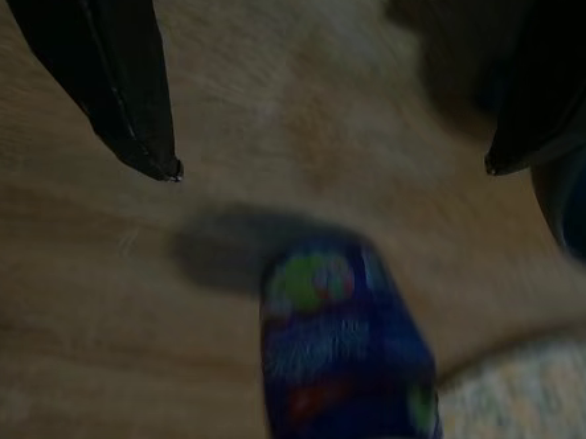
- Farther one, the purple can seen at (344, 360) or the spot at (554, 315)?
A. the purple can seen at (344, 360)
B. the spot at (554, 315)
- B
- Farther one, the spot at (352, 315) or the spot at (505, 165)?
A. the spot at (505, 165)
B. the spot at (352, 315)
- B
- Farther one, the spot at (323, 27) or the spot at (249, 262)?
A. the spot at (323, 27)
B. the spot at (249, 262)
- B
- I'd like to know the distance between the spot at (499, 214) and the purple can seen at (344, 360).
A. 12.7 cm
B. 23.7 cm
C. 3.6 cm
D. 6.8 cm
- A
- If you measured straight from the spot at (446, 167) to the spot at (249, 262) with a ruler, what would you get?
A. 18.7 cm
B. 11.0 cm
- B
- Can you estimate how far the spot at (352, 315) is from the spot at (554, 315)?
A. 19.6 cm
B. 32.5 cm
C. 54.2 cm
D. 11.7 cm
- A
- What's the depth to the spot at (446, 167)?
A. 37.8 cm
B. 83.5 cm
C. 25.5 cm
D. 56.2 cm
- C
